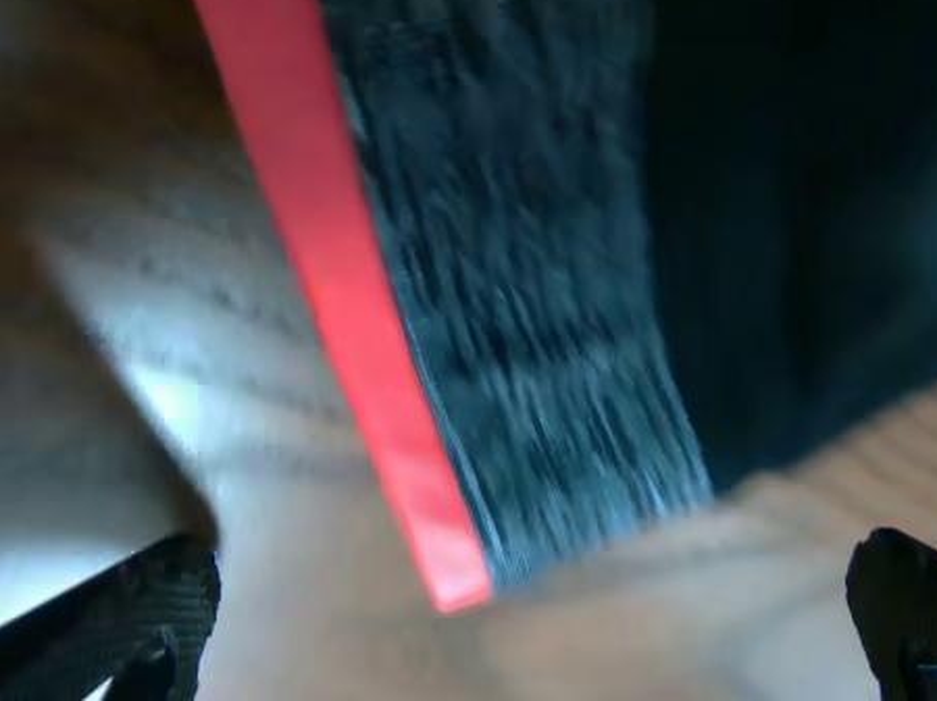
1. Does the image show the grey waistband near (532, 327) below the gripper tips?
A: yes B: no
B
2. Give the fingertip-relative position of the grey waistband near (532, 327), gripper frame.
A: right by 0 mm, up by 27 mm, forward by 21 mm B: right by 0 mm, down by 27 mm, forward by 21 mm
A
